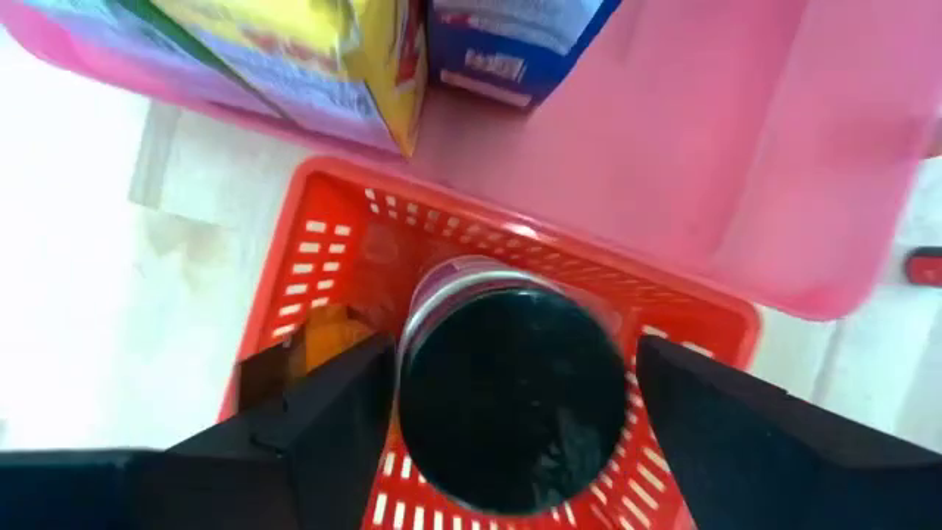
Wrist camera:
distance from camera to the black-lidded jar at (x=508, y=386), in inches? 3.4 inches
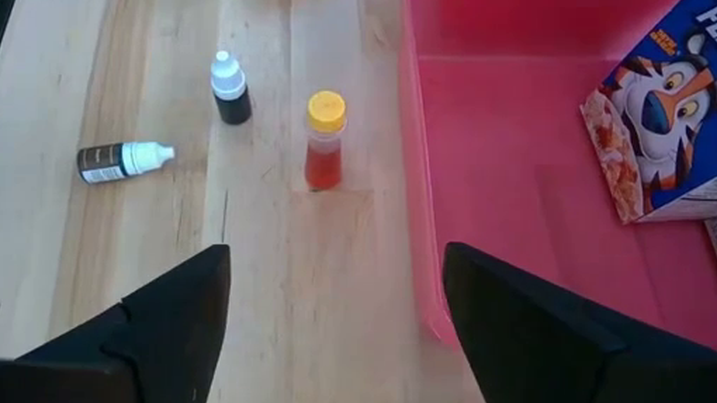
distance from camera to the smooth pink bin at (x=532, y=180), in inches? 9.7 inches
